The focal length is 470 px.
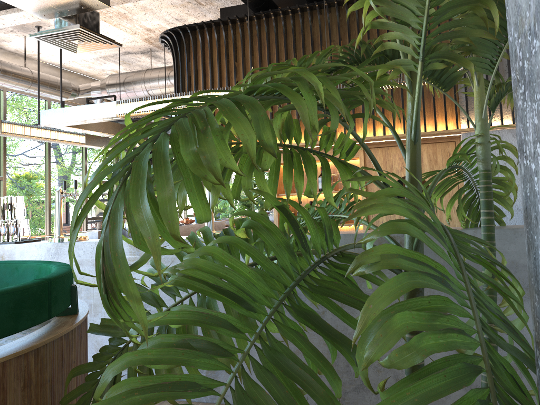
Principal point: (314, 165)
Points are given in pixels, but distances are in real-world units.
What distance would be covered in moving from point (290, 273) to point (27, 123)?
30.4 ft

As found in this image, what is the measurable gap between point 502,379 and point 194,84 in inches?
195

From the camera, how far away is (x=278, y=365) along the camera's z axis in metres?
1.20

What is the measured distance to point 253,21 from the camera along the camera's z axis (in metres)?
5.25

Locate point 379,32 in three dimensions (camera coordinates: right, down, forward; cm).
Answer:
(67, -137, 484)

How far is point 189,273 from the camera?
4.29ft

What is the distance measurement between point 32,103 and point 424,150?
7795mm

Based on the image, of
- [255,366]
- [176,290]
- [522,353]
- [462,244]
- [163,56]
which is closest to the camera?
[522,353]

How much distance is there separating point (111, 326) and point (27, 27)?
24.4 ft

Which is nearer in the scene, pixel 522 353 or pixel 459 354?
pixel 459 354

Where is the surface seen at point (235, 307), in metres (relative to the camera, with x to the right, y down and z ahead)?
(-0.22, 0.39, 1.29)

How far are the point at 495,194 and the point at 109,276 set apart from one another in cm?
269

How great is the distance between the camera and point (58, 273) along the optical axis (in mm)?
2072

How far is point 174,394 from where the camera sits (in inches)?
43.1

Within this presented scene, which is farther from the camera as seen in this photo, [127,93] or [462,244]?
[127,93]

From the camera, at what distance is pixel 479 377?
2.93 metres

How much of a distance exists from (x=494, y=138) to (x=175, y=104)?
182 cm

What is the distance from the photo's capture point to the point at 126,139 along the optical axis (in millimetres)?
1098

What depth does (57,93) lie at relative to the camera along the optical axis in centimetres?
827

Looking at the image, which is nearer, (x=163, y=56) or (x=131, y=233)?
(x=131, y=233)

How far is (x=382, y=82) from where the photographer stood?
152cm

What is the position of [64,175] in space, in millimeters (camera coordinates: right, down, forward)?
(-5163, 223, 9666)

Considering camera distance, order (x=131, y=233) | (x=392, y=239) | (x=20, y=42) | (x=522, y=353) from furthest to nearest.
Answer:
(x=20, y=42) → (x=392, y=239) → (x=522, y=353) → (x=131, y=233)
